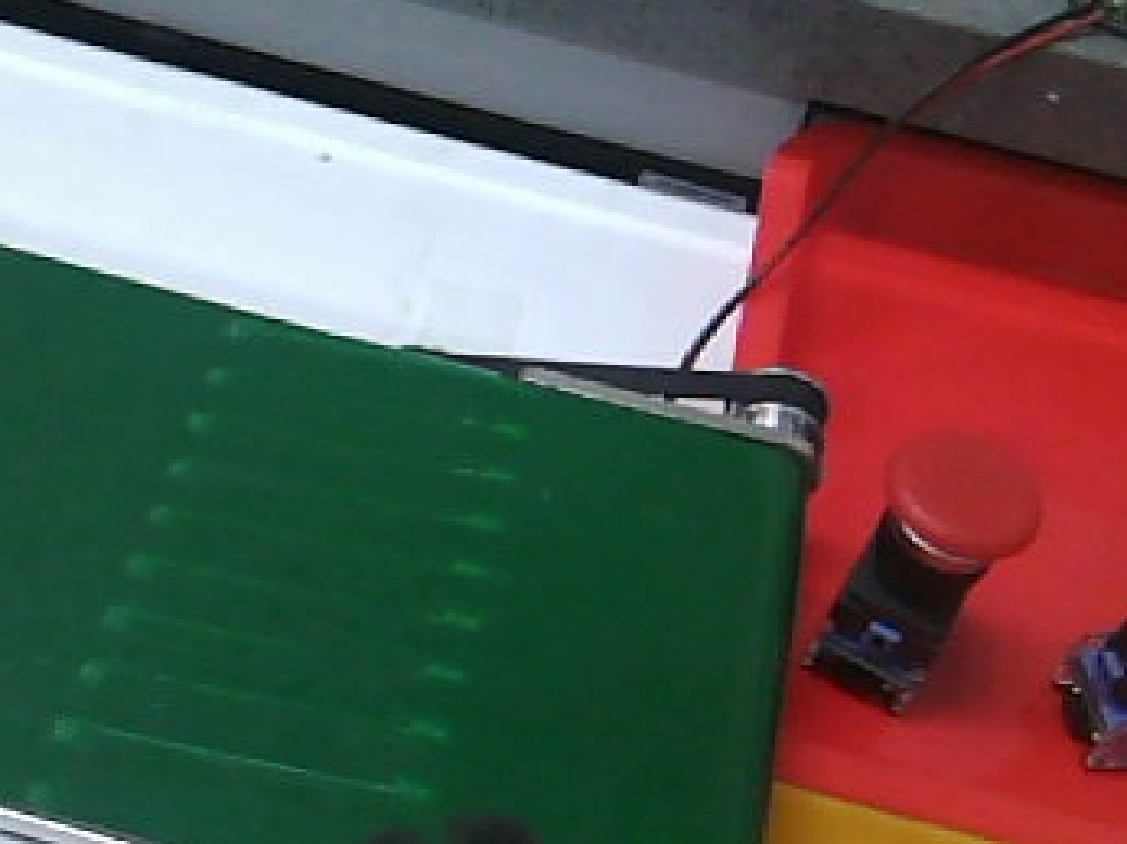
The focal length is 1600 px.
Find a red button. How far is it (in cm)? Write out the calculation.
Position in the image: (962, 490)
Edge pixels: (908, 439), (1019, 550)
Apparent span = sqrt((1019 - 908)**2 + (550 - 439)**2) = 157 px
True span ~ 3.7 cm
Distance from the camera = focal length * true span / apparent span = 1600 * 3.7 / 157 = 37.7 cm
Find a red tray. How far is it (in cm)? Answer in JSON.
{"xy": [962, 301], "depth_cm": 53.9}
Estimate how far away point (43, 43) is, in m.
0.569
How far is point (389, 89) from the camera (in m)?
0.567
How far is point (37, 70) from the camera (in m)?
0.560
